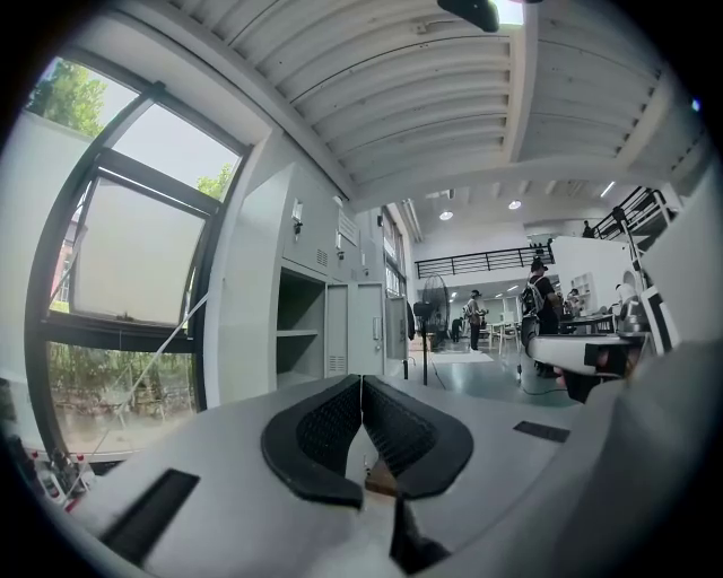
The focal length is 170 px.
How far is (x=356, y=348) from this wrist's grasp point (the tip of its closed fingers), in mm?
592

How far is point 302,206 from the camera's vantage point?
63.0cm

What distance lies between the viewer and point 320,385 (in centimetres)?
9.0

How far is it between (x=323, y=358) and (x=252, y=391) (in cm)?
31.1

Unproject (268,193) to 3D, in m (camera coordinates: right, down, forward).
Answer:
(-0.407, -0.420, 0.632)

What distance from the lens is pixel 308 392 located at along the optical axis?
0.263 feet

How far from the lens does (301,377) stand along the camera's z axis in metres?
0.69

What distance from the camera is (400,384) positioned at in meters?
0.09

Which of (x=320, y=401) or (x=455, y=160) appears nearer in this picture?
(x=320, y=401)

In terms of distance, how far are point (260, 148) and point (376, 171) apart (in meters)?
1.27

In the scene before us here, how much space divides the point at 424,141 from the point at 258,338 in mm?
2062

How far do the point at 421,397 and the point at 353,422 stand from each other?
5.0cm

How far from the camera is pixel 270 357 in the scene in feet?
1.47

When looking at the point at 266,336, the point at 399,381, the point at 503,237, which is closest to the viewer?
the point at 399,381

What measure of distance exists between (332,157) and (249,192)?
1097 millimetres

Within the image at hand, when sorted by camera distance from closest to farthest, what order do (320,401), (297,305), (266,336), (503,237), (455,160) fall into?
(320,401)
(266,336)
(297,305)
(455,160)
(503,237)

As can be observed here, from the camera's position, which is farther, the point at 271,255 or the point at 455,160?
the point at 455,160

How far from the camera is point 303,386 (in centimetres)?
8.7

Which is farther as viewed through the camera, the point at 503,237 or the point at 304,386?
the point at 503,237

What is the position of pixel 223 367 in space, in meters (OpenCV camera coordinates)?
(-0.585, 0.332, 0.565)

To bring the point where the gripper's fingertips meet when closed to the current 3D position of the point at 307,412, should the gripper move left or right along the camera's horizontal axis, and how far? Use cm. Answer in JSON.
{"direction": "left", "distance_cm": 3.0}

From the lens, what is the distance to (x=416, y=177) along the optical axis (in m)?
1.61

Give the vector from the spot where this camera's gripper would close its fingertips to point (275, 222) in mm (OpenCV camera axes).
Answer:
(-315, -290, 435)

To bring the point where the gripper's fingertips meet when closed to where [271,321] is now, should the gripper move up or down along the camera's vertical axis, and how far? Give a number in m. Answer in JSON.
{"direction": "down", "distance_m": 0.042}

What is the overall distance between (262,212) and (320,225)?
0.832 feet

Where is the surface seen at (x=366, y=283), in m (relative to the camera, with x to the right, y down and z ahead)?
(0.022, -0.023, 0.729)

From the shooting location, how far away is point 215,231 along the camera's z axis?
834 mm
